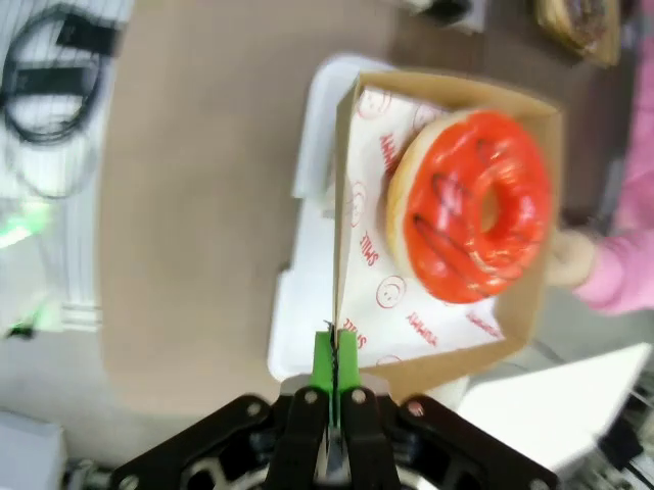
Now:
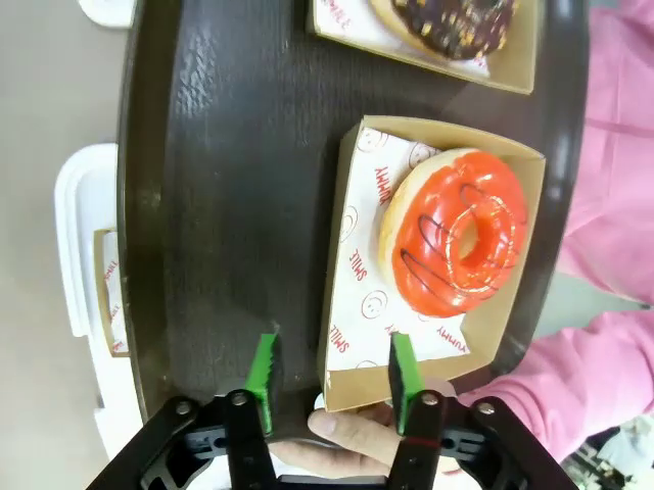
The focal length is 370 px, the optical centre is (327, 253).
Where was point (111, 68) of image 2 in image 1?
[352, 17]
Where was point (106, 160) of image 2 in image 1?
[353, 72]
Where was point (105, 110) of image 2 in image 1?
[346, 43]
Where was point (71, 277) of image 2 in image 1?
[309, 147]
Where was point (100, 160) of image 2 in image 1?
[349, 71]
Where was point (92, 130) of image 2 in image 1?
[335, 53]
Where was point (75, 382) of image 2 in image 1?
[267, 247]
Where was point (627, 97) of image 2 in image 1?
out of view
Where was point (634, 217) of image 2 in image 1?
out of view
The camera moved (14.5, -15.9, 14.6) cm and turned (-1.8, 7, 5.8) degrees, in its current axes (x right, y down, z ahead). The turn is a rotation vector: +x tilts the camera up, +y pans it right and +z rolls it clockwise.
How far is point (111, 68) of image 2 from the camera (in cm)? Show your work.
In image 1: (352, 17)
Lens distortion: too large to triangulate
Depth by eye ~ 26.4 cm
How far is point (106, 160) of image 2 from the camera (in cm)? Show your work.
In image 1: (353, 72)
Lens distortion: too large to triangulate
Depth by eye ~ 26.9 cm
